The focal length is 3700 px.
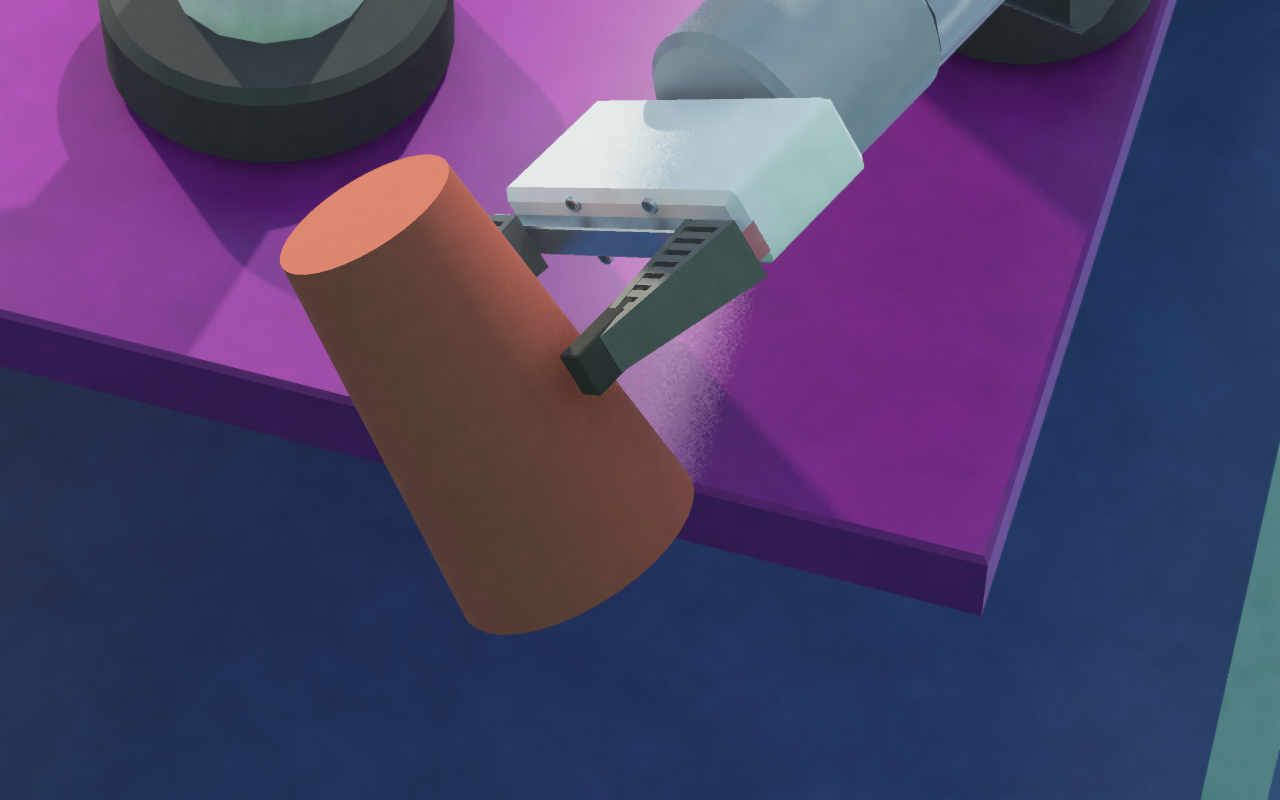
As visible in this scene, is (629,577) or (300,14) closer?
(629,577)

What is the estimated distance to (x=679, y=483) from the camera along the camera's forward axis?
3.265 feet

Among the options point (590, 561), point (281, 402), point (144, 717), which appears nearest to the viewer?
point (590, 561)

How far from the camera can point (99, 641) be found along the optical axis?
1.98 m

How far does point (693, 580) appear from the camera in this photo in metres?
2.01

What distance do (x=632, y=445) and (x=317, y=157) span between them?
0.929 feet

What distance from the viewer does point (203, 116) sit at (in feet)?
3.99

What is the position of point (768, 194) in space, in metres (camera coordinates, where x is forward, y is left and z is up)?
(0.980, -0.034, 0.054)

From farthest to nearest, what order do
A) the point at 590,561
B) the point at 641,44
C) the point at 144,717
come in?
the point at 144,717, the point at 641,44, the point at 590,561

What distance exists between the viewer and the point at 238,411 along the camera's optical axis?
1.19 m

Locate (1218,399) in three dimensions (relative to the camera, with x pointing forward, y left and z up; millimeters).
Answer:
(2089, -327, 0)

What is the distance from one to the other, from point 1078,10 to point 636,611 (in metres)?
0.95

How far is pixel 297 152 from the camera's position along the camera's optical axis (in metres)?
1.22

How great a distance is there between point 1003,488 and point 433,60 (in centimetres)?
24.7

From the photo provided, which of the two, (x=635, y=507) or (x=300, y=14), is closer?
(x=635, y=507)

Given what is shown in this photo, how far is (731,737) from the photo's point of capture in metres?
1.94

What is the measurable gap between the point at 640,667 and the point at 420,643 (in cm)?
11.9

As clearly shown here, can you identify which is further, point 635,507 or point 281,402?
point 281,402

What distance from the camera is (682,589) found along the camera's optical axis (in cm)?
200.4

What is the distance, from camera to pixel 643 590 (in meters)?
2.00

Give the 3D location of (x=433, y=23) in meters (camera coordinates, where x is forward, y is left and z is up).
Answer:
(1.228, 0.069, 0.125)

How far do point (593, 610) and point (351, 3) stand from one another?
81.3 centimetres

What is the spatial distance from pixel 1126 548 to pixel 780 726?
225 millimetres
